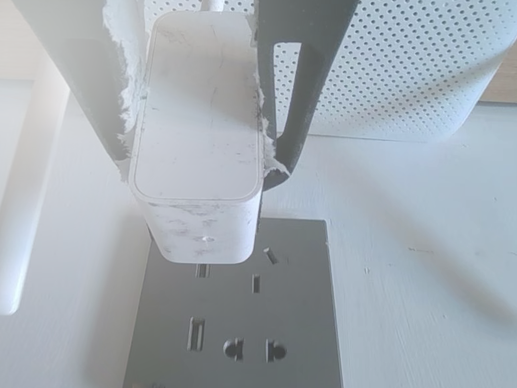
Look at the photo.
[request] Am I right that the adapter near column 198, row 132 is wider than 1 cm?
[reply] yes
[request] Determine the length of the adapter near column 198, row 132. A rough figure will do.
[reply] about 7 cm
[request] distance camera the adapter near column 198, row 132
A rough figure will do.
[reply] about 10 cm
